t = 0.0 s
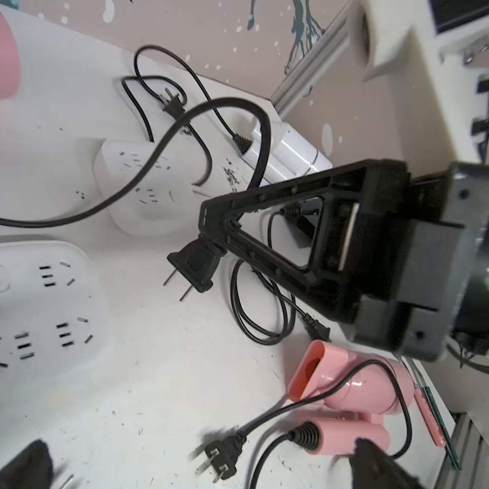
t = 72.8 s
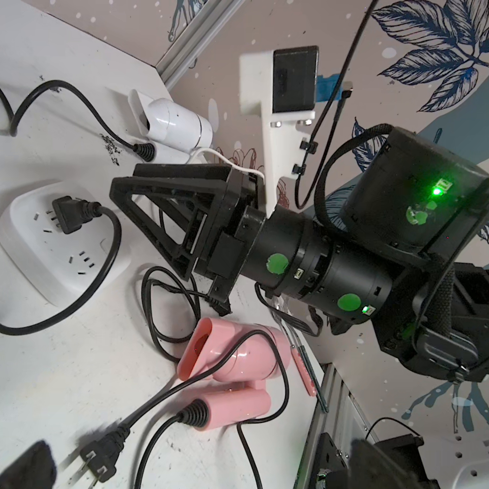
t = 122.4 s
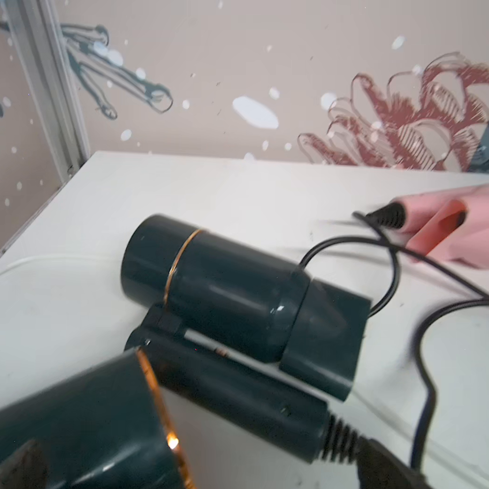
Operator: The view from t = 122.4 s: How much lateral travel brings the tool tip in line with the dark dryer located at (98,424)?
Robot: 3.9 cm left
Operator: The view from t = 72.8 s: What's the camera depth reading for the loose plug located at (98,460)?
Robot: 22.7 cm
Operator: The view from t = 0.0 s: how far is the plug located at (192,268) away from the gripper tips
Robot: 9.4 cm
